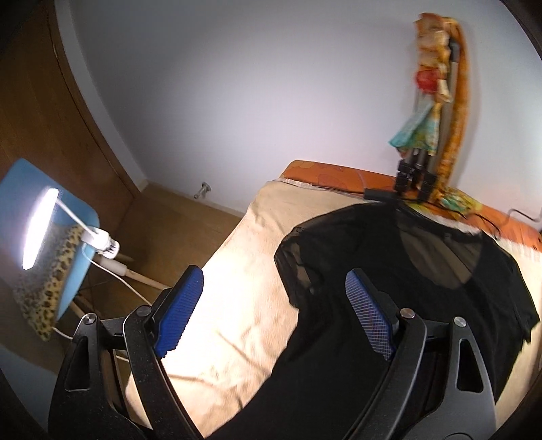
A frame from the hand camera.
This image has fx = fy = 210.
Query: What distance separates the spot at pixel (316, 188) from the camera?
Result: The depth is 15.1 in.
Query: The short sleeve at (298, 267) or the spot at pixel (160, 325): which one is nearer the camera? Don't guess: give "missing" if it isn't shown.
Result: Going with the spot at pixel (160, 325).
